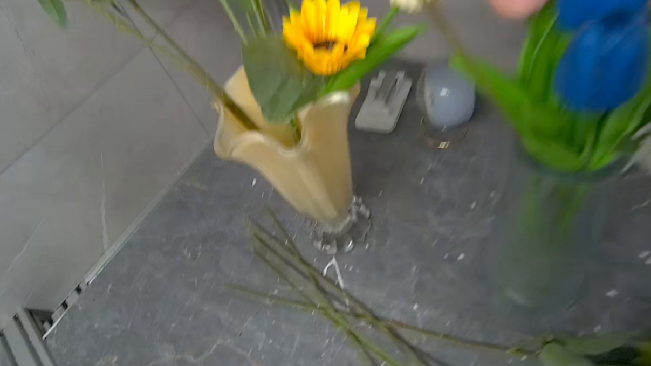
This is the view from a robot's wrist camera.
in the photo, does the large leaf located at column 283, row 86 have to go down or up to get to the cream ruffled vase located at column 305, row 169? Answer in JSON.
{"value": "down"}
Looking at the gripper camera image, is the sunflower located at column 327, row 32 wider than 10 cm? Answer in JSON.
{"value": false}
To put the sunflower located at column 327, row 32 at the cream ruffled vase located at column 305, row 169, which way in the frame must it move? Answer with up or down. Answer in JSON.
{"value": "down"}
